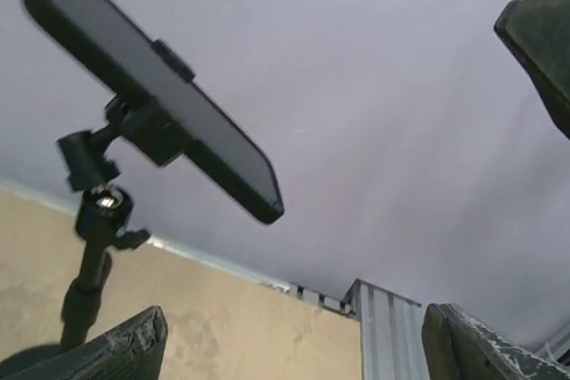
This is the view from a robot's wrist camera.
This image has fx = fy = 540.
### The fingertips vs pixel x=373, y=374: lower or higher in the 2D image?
Higher

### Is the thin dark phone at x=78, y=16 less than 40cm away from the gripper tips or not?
Yep

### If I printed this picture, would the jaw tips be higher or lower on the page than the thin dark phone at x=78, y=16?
Lower

